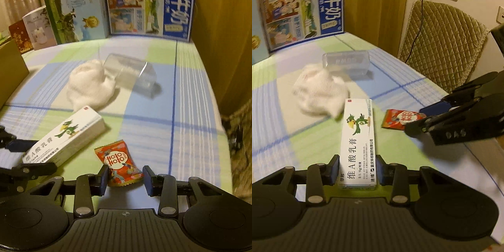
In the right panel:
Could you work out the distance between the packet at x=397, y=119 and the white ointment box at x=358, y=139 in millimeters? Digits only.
74

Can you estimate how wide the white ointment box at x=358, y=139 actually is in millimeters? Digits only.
38

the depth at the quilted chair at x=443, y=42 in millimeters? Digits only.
524

